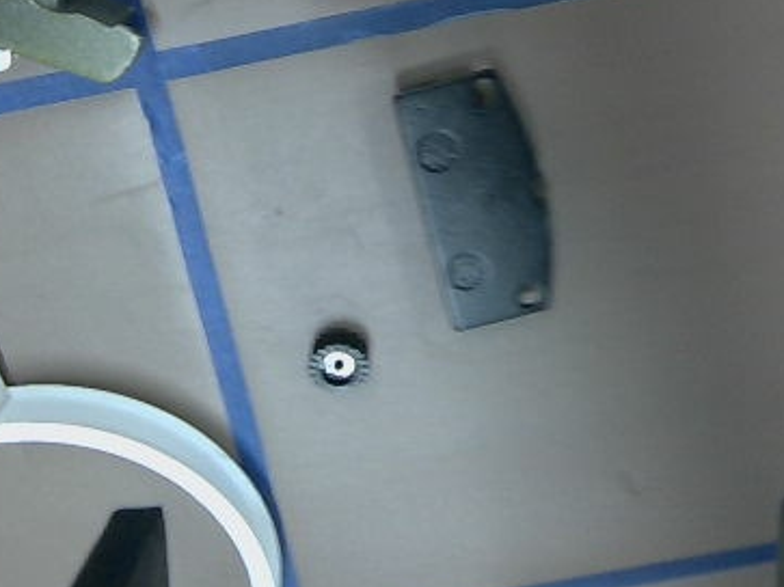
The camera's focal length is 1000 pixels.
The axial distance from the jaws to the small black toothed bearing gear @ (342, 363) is 196mm.
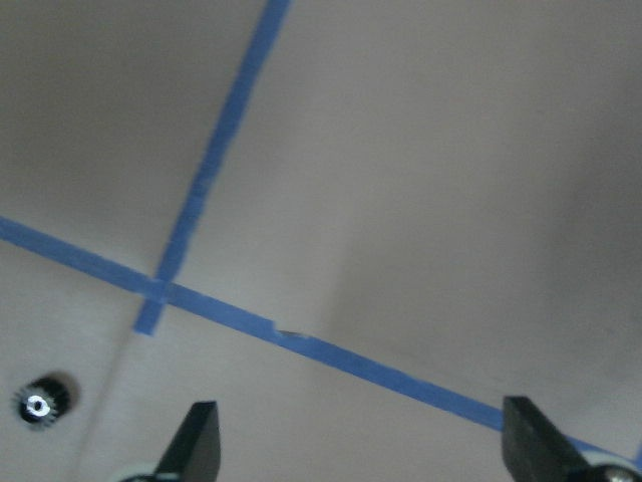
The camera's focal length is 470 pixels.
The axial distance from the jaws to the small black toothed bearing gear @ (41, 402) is 52mm.
